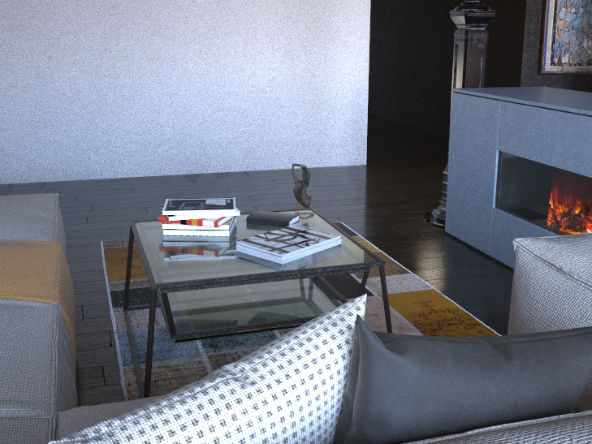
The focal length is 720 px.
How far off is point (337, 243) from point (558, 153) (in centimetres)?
120

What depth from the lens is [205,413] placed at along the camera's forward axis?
93 centimetres

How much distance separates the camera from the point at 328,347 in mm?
1037

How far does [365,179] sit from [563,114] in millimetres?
2640

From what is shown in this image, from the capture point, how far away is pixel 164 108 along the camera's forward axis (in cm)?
561

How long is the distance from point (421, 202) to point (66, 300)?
9.99 ft

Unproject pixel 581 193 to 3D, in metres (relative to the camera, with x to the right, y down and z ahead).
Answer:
(1.21, -0.12, 3.02)

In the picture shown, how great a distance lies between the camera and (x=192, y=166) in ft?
19.0

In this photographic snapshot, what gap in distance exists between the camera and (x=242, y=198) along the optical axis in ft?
16.4

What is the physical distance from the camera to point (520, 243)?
1784mm

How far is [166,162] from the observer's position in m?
5.72

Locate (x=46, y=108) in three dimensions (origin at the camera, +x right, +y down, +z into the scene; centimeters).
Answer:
(-184, -84, 536)

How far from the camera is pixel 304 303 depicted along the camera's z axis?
259cm

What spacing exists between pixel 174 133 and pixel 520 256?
4.27m

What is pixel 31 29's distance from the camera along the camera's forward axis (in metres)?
5.19

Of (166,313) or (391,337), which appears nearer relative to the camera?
(391,337)

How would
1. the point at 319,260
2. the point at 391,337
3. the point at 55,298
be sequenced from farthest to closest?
the point at 319,260
the point at 55,298
the point at 391,337

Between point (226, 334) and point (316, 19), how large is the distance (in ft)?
13.1

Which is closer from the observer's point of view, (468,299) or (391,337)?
(391,337)

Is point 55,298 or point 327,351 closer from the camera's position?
point 327,351

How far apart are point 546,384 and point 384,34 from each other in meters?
8.63

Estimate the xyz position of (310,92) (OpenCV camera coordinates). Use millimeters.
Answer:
(121, -1076, 5922)

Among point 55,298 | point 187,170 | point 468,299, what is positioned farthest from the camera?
point 187,170
